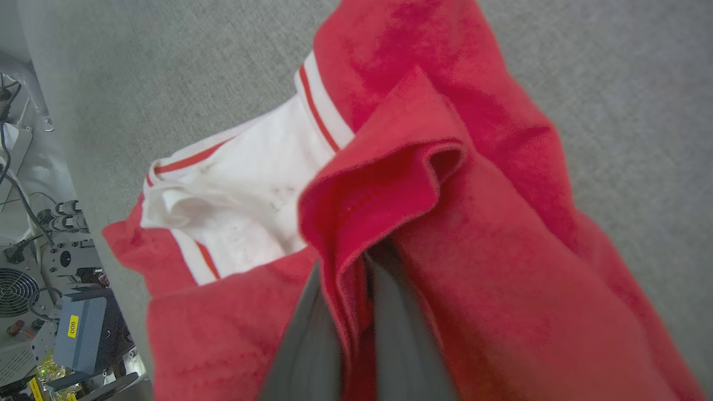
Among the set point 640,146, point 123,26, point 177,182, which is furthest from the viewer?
point 123,26

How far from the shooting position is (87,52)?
6.23 inches

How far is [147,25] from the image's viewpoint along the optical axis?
145 mm

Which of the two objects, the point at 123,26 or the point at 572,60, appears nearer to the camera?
the point at 572,60

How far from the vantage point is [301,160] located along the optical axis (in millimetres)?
111

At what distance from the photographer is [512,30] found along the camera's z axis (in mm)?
100

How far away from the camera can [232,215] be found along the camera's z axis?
0.11 m

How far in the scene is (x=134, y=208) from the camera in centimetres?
12.7

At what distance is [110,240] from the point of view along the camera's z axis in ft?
0.41

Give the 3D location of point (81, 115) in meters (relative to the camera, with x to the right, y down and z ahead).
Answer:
(-0.165, -0.049, 0.158)

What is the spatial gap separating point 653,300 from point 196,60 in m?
0.21

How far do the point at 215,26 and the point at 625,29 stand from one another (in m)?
0.17

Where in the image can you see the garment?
[501, 251]

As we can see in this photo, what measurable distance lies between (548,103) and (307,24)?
4.07 inches

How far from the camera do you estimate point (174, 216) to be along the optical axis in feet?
0.38

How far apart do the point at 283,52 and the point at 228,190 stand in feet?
0.22

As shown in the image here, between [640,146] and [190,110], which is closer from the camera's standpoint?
[640,146]

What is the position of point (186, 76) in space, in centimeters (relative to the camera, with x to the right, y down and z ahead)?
(-8.4, -6.1, 13.5)
